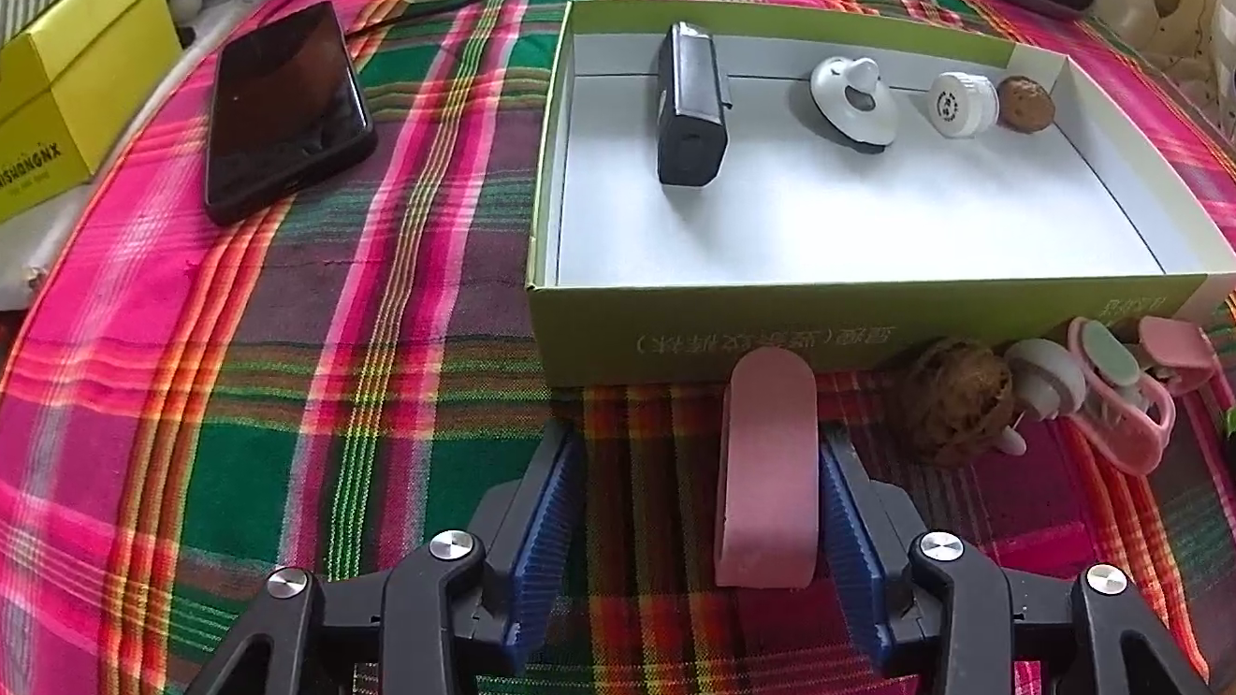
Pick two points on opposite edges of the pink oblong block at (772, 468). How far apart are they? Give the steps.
Real span ≈ 1.8 cm
Edges: (720, 468), (817, 468)
Span in pixels = 817 - 720 = 97 px
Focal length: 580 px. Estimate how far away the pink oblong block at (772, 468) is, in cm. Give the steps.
Depth = focal length * real span / span in pixels = 580 * 1.8 / 97 = 10.8 cm
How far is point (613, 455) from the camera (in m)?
0.126
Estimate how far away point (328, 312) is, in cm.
14.2
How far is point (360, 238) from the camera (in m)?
0.161
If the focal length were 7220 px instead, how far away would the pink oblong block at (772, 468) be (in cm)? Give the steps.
Depth = focal length * real span / span in pixels = 7220 * 1.8 / 97 = 134.0 cm
